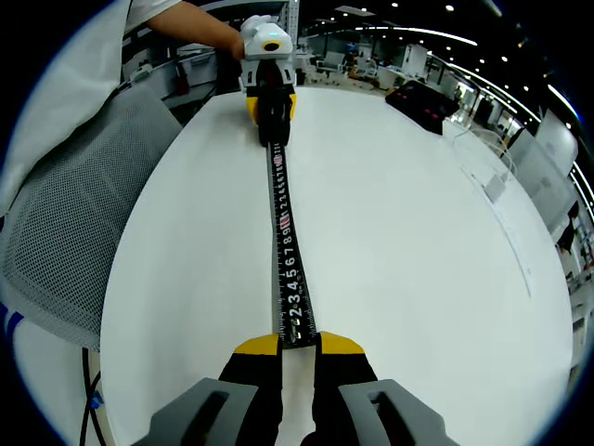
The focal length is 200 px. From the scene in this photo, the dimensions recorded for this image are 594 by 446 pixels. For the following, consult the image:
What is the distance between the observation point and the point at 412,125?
37.1 centimetres

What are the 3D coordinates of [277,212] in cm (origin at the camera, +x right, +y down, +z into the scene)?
(-2.0, -2.2, 18.5)

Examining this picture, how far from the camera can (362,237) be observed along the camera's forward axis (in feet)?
0.580

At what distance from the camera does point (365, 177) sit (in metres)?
0.225

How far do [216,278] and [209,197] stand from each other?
9.9 centimetres

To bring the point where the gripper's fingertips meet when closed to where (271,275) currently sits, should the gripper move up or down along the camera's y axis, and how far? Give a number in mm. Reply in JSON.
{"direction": "up", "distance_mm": 30}

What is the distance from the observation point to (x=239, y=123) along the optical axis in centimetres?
31.9

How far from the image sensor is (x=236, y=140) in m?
0.275

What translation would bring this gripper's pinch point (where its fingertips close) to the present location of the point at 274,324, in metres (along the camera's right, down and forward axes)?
(-0.022, 0.002, 0.006)

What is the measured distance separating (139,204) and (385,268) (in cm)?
29.1

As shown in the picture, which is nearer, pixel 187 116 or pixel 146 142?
pixel 146 142

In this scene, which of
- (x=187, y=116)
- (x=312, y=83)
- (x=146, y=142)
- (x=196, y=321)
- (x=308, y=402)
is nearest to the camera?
(x=308, y=402)

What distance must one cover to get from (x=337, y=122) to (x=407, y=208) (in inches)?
9.03

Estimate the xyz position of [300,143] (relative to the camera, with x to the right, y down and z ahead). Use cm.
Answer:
(0.2, -13.8, 27.1)

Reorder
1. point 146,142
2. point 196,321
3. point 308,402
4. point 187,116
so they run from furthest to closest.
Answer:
point 187,116 > point 146,142 > point 196,321 > point 308,402

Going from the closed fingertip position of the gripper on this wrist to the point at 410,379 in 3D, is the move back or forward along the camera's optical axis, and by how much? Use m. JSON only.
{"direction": "back", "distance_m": 0.019}

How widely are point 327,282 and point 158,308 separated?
145 millimetres

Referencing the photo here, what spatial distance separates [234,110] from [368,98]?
16.42 inches

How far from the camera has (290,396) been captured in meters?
0.101

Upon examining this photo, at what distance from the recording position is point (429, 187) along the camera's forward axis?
22.8 centimetres

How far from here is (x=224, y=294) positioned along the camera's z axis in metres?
0.141

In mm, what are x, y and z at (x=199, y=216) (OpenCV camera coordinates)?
(-103, -19, 183)

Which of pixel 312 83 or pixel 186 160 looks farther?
pixel 312 83

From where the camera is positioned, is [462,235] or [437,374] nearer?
[437,374]

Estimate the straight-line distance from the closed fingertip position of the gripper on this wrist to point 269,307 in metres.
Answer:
0.030

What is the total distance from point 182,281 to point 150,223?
9.0cm

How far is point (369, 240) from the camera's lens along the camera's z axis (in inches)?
6.90
